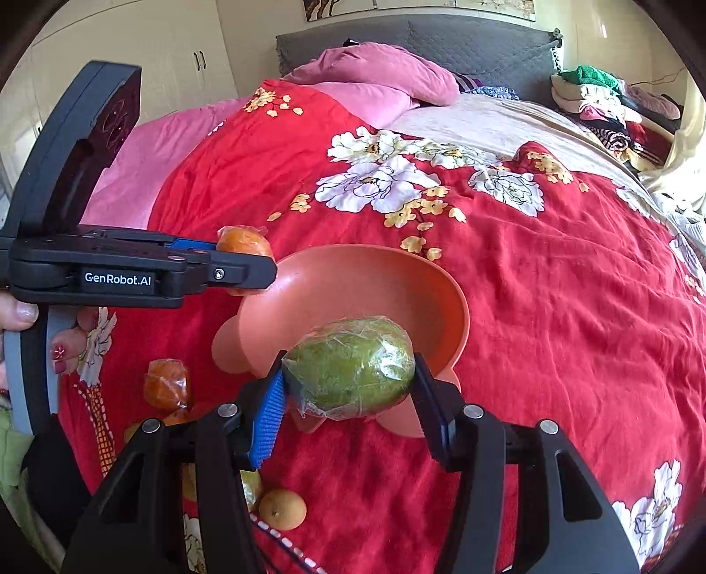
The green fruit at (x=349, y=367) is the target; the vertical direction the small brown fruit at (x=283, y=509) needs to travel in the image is up.
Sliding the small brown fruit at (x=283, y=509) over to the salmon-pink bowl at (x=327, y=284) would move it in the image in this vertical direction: up.
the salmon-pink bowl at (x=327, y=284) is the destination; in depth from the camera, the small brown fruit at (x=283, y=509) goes farther
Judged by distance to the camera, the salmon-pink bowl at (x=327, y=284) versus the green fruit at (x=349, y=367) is farther.
